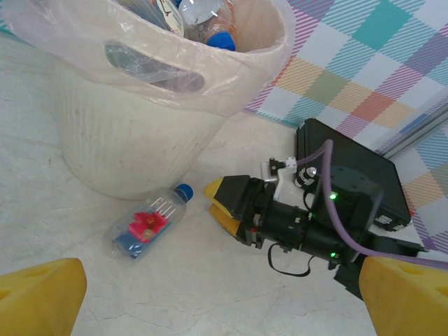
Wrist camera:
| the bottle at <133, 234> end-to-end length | 6 inches |
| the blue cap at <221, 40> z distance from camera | 12 inches |
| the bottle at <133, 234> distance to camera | 15 inches |
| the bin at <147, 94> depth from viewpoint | 10 inches |
